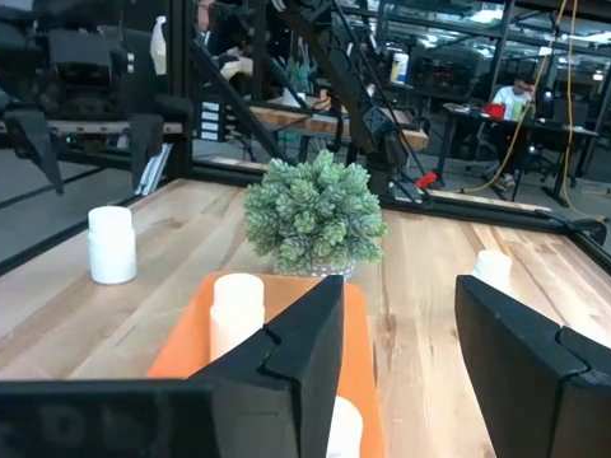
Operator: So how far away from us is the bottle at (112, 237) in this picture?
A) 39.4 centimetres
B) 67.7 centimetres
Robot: A) 39.4 centimetres
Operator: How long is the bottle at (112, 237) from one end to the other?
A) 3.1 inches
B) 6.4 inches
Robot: A) 3.1 inches
